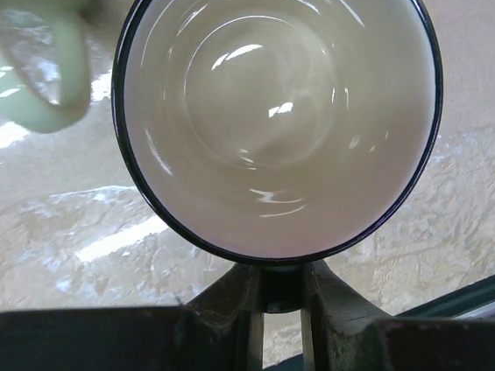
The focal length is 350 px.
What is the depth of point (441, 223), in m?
0.217
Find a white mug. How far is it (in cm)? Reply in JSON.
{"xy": [277, 117], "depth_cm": 16.4}
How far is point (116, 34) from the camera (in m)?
0.164
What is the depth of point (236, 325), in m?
0.064
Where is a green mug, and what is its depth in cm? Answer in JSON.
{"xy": [24, 106], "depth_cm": 10.3}
